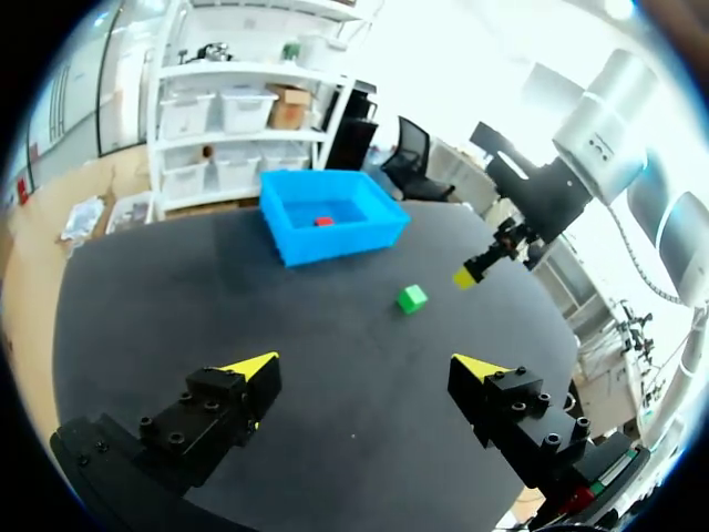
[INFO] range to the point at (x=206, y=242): 30 centimetres
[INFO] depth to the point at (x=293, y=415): 20 centimetres
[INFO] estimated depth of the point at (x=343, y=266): 37 centimetres
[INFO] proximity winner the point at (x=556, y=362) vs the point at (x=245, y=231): The point at (x=245, y=231)
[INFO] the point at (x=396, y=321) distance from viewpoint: 34 centimetres
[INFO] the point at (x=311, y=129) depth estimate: 129 centimetres
